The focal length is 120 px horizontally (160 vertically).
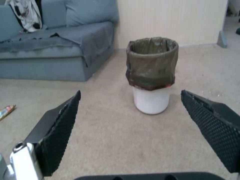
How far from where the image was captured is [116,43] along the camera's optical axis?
1.661m

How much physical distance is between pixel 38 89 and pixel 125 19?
1116 millimetres

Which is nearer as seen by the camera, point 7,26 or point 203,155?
point 203,155

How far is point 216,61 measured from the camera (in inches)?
40.54

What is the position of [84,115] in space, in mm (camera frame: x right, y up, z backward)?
(-203, -101, -715)

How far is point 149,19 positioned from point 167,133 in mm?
1195

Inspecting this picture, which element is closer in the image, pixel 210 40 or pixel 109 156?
pixel 109 156

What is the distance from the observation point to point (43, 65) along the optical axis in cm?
107.4

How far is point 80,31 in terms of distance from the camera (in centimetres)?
107.0

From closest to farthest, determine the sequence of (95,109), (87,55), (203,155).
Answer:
(203,155)
(95,109)
(87,55)

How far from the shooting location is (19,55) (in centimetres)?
108.8

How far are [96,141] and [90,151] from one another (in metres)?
0.049

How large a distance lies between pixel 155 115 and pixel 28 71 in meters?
1.200

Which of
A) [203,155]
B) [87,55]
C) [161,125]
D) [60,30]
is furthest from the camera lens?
[60,30]

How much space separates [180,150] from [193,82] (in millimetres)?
492

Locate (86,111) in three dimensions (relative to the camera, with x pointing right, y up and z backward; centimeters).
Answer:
(-19.8, -8.5, -74.2)

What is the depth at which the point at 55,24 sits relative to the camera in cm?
161.6

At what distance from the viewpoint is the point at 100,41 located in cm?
114.3

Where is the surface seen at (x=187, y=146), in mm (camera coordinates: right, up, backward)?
(274, -161, -491)

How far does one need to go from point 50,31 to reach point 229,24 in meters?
2.669

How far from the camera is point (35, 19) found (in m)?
1.548

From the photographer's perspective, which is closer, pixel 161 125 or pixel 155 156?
pixel 155 156

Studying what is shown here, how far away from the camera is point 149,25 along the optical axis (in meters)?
1.472
